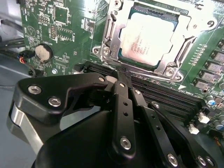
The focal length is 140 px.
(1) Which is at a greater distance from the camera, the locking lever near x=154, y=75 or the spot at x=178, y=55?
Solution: the locking lever near x=154, y=75
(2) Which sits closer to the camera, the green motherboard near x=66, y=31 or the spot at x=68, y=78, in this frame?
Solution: the spot at x=68, y=78
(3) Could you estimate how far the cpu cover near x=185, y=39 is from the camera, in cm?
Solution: 12.2 cm
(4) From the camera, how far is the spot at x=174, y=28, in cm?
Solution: 12.0 cm
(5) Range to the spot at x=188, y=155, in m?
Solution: 0.081 m
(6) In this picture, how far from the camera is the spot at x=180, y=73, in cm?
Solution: 14.4 cm
